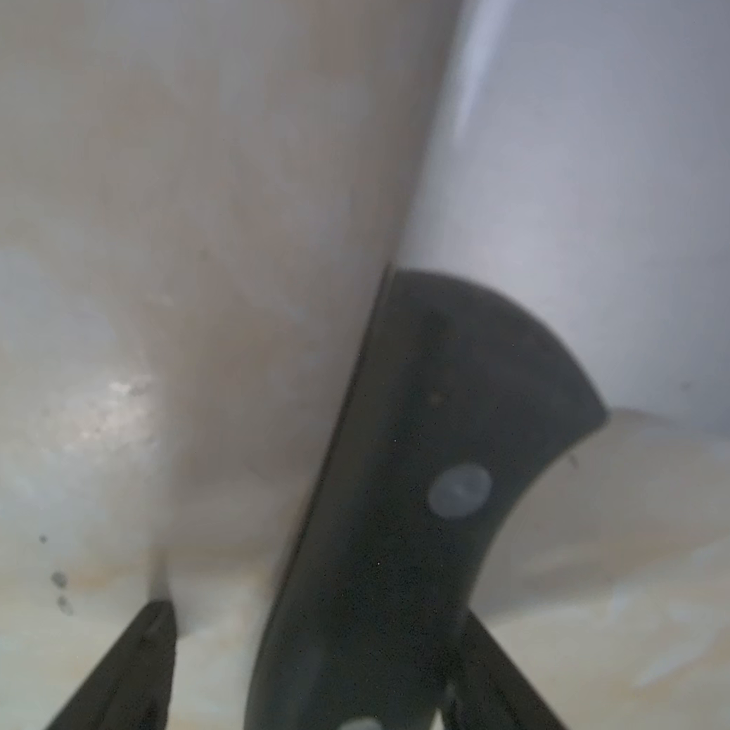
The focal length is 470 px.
<question>Horizontally in the frame, is the black handle at pixel (470, 398) to the right or left of the hand?</question>
<answer>right</answer>
<question>Down or up in the image: which way moves the gripper away from the black handle at pixel (470, 398)?</question>
<answer>down</answer>
